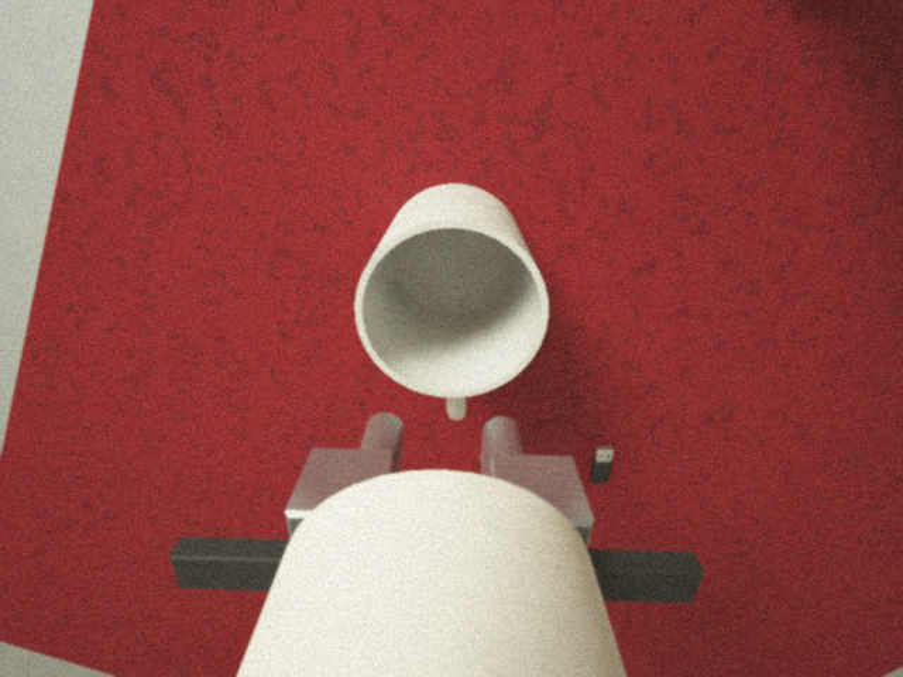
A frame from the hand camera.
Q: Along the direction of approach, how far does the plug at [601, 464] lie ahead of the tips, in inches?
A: approx. 6.0 in
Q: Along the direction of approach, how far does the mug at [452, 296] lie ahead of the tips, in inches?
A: approx. 6.2 in
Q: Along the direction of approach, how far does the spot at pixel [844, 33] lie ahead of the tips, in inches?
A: approx. 6.1 in
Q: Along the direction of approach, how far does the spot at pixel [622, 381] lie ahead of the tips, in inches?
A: approx. 6.3 in
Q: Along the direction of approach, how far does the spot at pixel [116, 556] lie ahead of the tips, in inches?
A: approx. 6.7 in
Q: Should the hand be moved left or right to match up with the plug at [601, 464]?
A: right
